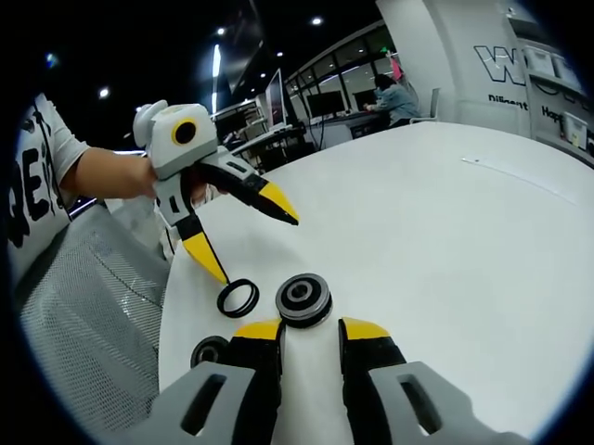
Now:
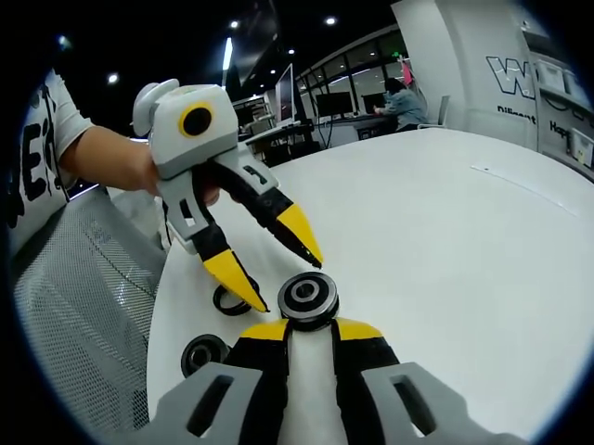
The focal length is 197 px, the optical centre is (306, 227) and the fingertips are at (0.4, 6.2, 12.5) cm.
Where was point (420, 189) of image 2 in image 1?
[410, 186]
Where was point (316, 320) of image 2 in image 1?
[310, 319]
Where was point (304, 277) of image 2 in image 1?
[299, 279]
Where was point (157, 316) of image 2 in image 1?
[164, 323]
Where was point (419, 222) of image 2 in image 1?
[408, 218]
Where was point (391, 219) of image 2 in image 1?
[380, 217]
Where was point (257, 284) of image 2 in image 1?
[257, 288]
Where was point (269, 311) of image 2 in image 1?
[267, 312]
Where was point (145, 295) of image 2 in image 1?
[151, 305]
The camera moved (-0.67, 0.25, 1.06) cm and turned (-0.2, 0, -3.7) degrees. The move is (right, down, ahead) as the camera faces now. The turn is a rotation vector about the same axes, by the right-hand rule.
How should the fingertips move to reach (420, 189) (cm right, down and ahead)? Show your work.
Match in image 1: (410, 186)
Lens distortion: too large to triangulate
Depth: about 24.6 cm
Right of the camera: about 16.6 cm
Down from the camera: about -5.4 cm
Offset = (right, down, depth) - fingertips = (16.6, -5.4, 24.6) - (0.4, 6.2, 12.5) = (16.2, -11.6, 12.1) cm
Between the fingers? no
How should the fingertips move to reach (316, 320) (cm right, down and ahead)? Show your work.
Match in image 1: (310, 319)
Lens distortion: too large to triangulate
Depth: about 11.3 cm
Right of the camera: about 0.7 cm
Down from the camera: about 5.9 cm
Offset = (right, down, depth) - fingertips = (0.7, 5.9, 11.3) - (0.4, 6.2, 12.5) = (0.3, -0.3, -1.2) cm
Between the fingers? yes
